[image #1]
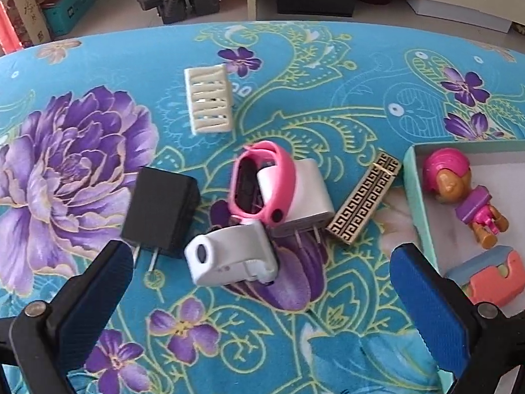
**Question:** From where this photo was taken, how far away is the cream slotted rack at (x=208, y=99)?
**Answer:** 8.8 inches

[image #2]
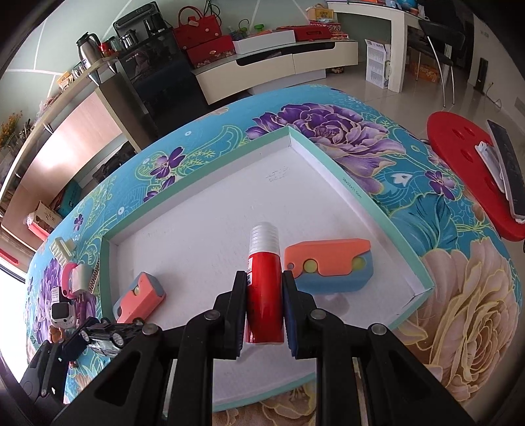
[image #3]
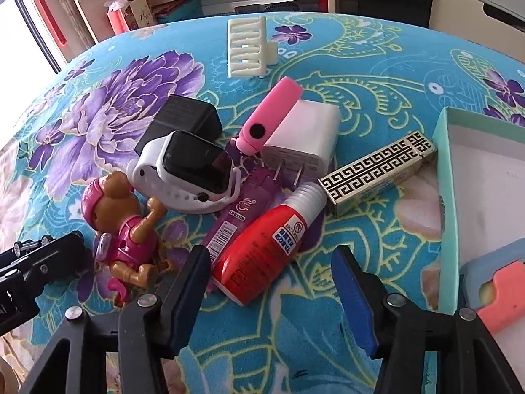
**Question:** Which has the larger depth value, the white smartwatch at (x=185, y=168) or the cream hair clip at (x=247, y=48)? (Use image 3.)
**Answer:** the cream hair clip

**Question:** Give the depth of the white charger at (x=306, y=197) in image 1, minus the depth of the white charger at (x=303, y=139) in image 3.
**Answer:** 1.9 inches

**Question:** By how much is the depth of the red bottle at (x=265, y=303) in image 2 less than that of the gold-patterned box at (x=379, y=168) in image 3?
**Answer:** 1.6 inches

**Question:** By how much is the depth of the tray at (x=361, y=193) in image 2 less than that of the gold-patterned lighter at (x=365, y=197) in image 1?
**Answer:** 1.6 inches

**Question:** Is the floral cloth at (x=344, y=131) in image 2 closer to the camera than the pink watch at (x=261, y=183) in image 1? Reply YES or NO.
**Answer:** NO

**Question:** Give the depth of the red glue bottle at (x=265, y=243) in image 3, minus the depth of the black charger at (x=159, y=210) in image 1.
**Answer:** -2.7 inches

